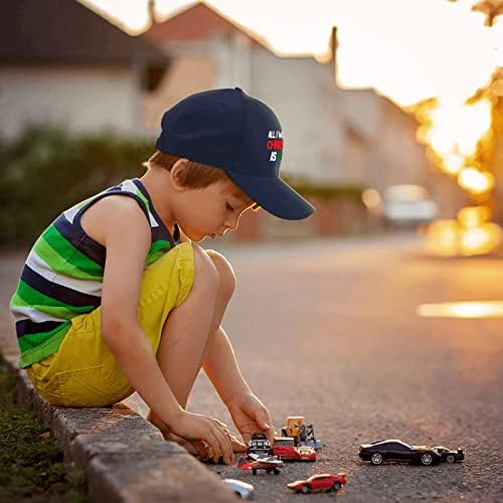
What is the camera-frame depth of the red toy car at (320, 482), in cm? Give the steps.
Edges: (287, 484), (346, 481)
True size parallel to the image plane: about 16.1 cm
Size in pixels = sqrt((346 - 287)^2 + (484 - 481)^2) = 59 px
Focal length: about 1080 px
Distance from the camera = focal length * true size / size in pixels = 1080 * 16.1 / 59 = 294.7 cm
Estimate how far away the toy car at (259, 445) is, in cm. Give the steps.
Edges: (247, 445), (271, 445)
True size parallel to the image plane: about 7.5 cm
Size in pixels = 271 - 247 = 24 px
Distance from the camera = focal length * true size / size in pixels = 1080 * 7.5 / 24 = 337.5 cm
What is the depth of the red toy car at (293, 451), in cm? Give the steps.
Edges: (272, 450), (316, 451)
True size parallel to the image plane: about 13.8 cm
Size in pixels = sqrt((316 - 272)^2 + (451 - 450)^2) = 44 px
Distance from the camera = focal length * true size / size in pixels = 1080 * 13.8 / 44 = 338.7 cm
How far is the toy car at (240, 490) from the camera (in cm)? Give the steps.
Edges: (222, 482), (254, 492)
True size parallel to the image plane: about 8.5 cm
Size in pixels = sqrt((254 - 222)^2 + (492 - 482)^2) = 34 px
Distance from the camera = focal length * true size / size in pixels = 1080 * 8.5 / 34 = 270.0 cm
